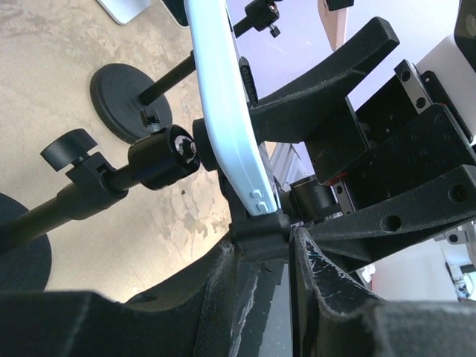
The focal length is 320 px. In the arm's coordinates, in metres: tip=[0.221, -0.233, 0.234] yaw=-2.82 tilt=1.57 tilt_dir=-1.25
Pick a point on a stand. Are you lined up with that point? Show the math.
Stand: at (161, 155)
Going straight down, the gripper lands at: (23, 326)
Gap right in the picture ≈ -0.049 m (as if seen from straight overhead; perspective puts the point's pixel right of the landing spot)
Gap up in the picture ≈ 0.026 m
Picture right, in the arm's axes = (cos(yaw), sin(yaw)) = (cos(-2.82), sin(-2.82)) = (-0.949, -0.316)
Picture up, in the arm's axes = (-sin(yaw), cos(yaw)) = (0.316, -0.949)
Move = gap right × picture right + gap up × picture up = -0.049 × (-0.949, -0.316) + 0.026 × (0.316, -0.949) = (0.055, -0.009) m
Target = tip + move = (0.221, -0.233) + (0.055, -0.009) = (0.276, -0.242) m
Length of the move = √(0.055² + (-0.009)²) = 0.056 m
Lined up (within 0.02 m)? 0.056 ≥ 0.02, so no
